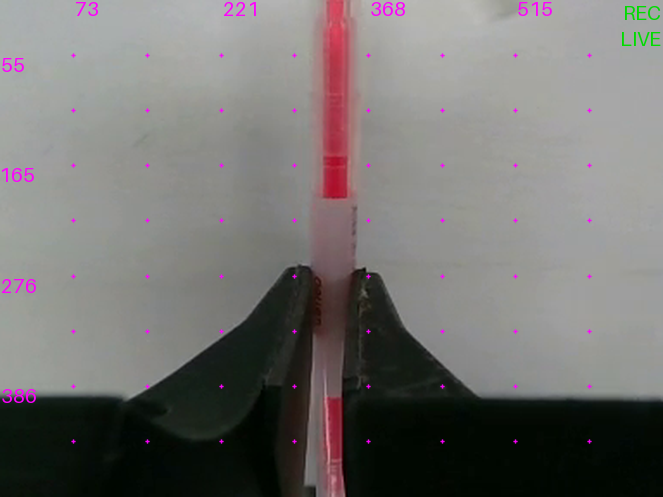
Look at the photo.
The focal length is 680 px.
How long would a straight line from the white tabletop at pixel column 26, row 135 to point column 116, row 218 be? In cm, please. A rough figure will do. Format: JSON {"value_cm": 4}
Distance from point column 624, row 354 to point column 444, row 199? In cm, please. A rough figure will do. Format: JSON {"value_cm": 9}
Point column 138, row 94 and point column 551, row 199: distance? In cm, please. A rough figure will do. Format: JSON {"value_cm": 14}
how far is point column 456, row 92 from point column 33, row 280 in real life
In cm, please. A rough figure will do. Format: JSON {"value_cm": 15}
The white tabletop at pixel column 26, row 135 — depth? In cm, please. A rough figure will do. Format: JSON {"value_cm": 21}
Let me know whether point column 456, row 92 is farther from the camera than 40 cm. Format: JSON {"value": false}
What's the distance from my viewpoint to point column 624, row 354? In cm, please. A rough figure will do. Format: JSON {"value_cm": 24}
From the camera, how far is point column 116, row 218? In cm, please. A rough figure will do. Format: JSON {"value_cm": 22}
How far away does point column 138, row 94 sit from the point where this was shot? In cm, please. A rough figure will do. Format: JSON {"value_cm": 21}
